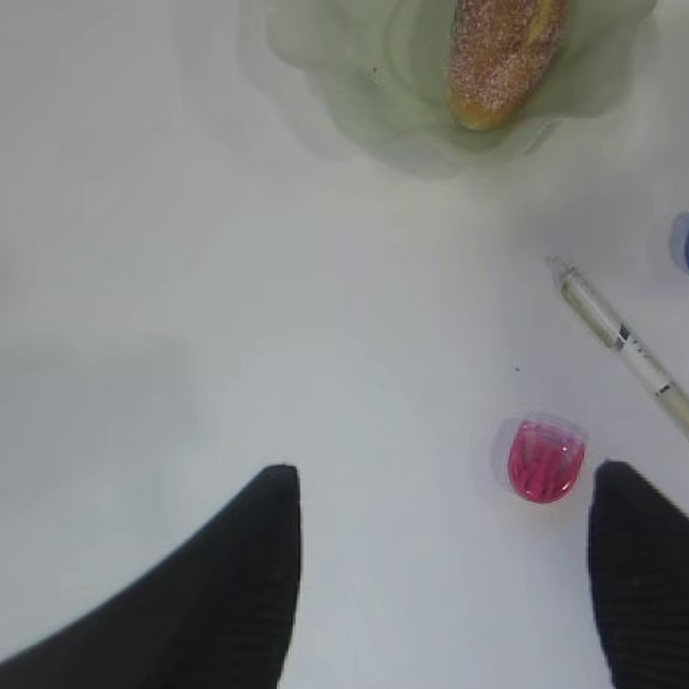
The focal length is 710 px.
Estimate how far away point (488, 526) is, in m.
0.388
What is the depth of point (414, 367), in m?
0.410
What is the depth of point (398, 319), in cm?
41.7
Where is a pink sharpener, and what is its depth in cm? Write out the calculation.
Location: (549, 447)
Endpoints: (531, 501), (558, 421)
Apparent span = sqrt((558 - 531)^2 + (501 - 421)^2) = 84 px
True span: about 4.8 cm
Distance = focal length * true span / apparent span = 710 * 4.8 / 84 = 40.6 cm
